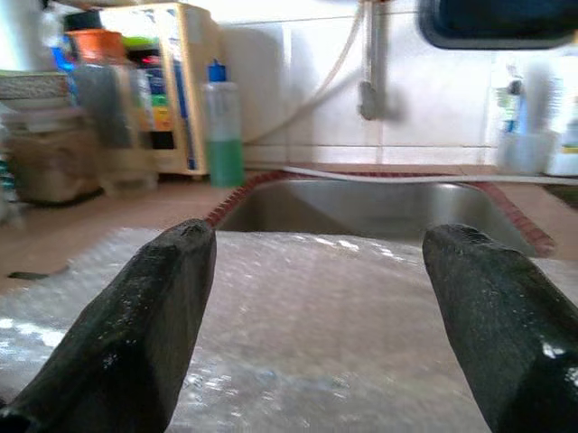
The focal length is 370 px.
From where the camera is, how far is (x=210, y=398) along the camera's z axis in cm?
21.7

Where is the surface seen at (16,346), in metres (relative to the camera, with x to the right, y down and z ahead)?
(-0.199, 0.100, 0.261)

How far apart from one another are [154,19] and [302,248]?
0.436 metres

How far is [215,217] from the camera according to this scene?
19.62 inches

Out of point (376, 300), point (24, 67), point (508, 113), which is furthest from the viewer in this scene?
point (24, 67)

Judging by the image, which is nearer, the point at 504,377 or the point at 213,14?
the point at 504,377

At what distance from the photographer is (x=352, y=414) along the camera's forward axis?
197mm

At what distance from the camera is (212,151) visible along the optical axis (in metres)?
0.584

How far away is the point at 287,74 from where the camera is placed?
693 mm

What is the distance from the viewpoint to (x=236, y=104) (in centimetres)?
57.1

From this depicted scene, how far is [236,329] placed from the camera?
24.7 centimetres

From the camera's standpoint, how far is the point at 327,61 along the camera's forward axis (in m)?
0.669

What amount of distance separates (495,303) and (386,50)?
0.663m

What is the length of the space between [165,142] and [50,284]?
13.29 inches

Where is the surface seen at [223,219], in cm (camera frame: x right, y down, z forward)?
(-9.2, 1.2, 51.2)

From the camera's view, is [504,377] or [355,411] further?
[355,411]

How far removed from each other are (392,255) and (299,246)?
0.085 metres

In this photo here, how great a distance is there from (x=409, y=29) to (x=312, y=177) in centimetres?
30.8

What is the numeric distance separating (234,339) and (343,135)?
0.549 m

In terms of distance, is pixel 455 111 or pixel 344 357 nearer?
pixel 344 357

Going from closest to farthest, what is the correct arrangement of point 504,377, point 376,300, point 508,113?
point 504,377 → point 376,300 → point 508,113

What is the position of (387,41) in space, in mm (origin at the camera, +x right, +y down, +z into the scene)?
(177, -301, 634)

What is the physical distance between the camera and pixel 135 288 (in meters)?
0.065
